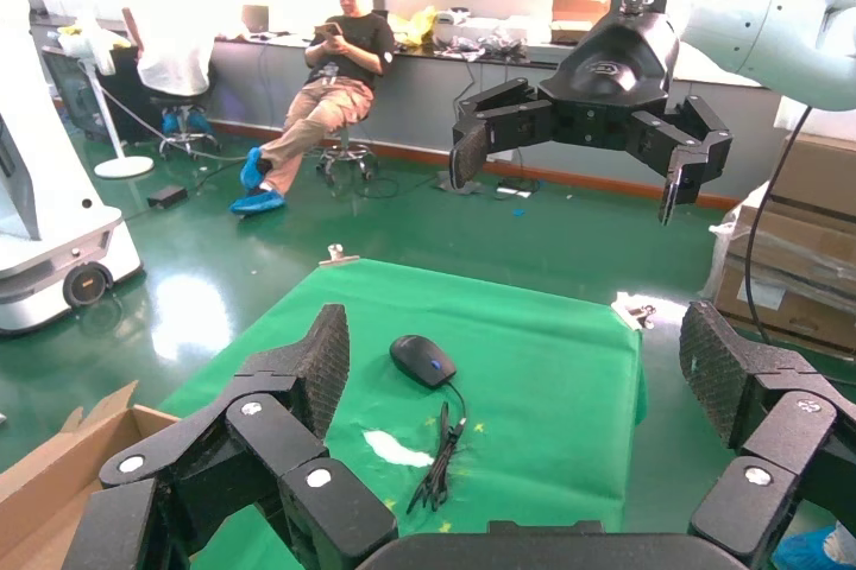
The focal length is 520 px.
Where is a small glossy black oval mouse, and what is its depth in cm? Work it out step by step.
Position in the image: (421, 359)
Opposite edges: (398, 337), (445, 384)
Size in pixels = √((445 - 398)² + (384 - 337)²) = 66 px
Physical size ≈ 9.7 cm
Depth = focal length × physical size / size in pixels = 520 × 9.7 / 66 = 76.4 cm
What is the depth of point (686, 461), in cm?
152.0
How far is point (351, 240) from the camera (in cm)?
258.7
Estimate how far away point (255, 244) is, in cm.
252.6
